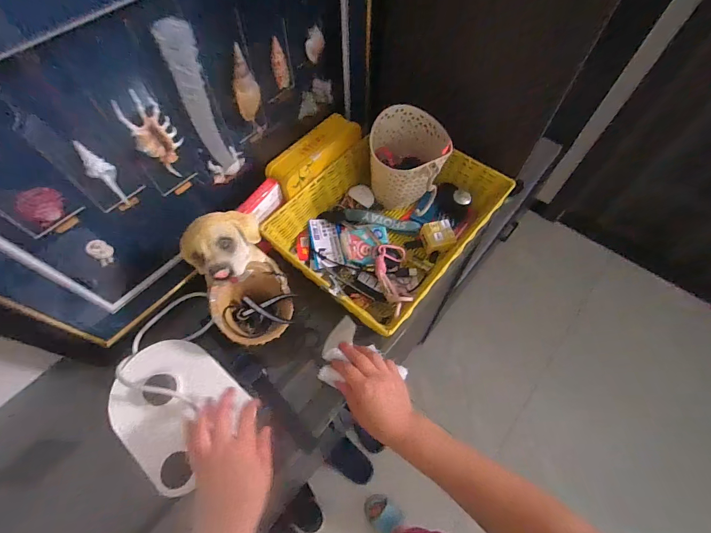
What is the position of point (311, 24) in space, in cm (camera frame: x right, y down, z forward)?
(-6.1, -34.1, 48.2)

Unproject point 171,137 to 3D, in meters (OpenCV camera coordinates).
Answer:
(-0.223, -0.156, 0.413)

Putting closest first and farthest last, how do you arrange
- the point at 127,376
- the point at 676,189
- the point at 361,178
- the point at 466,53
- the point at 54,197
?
1. the point at 54,197
2. the point at 127,376
3. the point at 466,53
4. the point at 361,178
5. the point at 676,189

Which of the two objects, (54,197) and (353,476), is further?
(353,476)

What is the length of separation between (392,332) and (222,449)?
0.23 metres

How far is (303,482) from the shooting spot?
1.15m

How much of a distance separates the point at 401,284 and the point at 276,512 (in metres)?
0.98

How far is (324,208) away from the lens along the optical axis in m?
0.59

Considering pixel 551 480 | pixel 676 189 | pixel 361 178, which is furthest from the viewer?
pixel 551 480

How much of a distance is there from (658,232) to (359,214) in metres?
1.22

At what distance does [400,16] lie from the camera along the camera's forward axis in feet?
1.84

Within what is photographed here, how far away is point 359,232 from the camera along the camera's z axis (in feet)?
1.85

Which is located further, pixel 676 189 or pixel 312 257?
pixel 676 189

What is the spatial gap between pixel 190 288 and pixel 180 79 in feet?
0.99

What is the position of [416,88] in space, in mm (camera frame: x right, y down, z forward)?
(104, -308, 592)

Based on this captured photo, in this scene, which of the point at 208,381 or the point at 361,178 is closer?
the point at 208,381

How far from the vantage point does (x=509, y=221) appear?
120.7 cm

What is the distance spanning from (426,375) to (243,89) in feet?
3.99

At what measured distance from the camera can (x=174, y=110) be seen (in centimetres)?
41.1

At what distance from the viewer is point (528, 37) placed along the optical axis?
1.556 feet

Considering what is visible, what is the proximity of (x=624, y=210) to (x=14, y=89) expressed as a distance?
1693 millimetres

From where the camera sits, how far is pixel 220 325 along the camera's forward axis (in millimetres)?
444

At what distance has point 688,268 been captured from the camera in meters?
1.21
